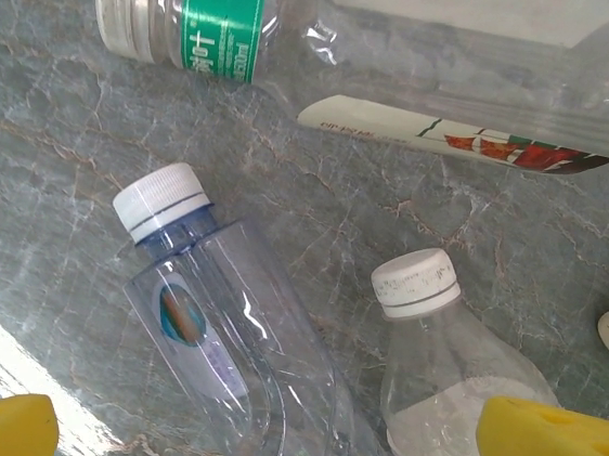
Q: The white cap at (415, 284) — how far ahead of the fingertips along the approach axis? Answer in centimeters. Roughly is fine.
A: 7 centimeters
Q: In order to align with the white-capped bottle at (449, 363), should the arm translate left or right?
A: right
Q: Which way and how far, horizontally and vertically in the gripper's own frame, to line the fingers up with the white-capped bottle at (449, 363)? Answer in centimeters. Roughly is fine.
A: 7 centimeters to the right and 3 centimeters down
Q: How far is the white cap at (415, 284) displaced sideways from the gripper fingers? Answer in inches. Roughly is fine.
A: 2 inches to the right
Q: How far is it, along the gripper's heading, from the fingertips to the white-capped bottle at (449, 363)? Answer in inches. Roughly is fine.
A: 2 inches
